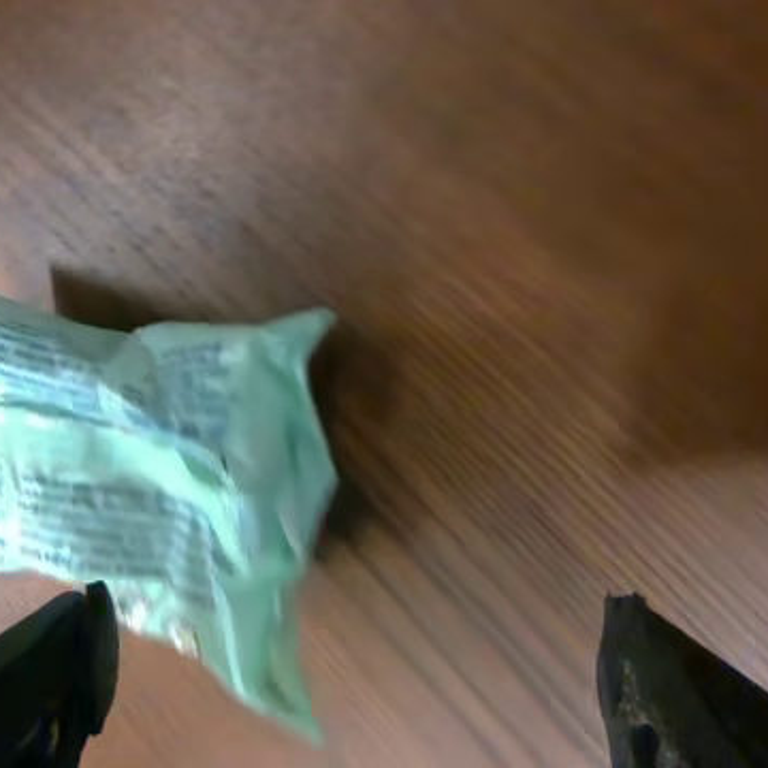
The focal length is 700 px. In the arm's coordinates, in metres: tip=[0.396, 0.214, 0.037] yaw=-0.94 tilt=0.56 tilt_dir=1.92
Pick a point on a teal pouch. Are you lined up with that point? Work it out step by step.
Teal pouch: at (144, 470)
Spot straight below the gripper: (461, 510)
Error right in the image ≈ -0.055 m
Error up in the image ≈ 0.007 m
Image right, in the arm's axes = (cos(yaw), sin(yaw)) = (cos(-0.94), sin(-0.94)) = (0.590, -0.808)
Image up, in the arm's axes = (-sin(yaw), cos(yaw)) = (0.808, 0.590)
Move = error right × image right + error up × image up = -0.055 × (0.590, -0.808) + 0.007 × (0.808, 0.590) = (-0.027, 0.049) m
Target = tip + move = (0.396, 0.214) + (-0.027, 0.049) = (0.369, 0.263) m
Length of the move = √((-0.027)² + 0.049²) = 0.056 m
Lined up (within 0.02 m)? 0.056 ≥ 0.02, so no
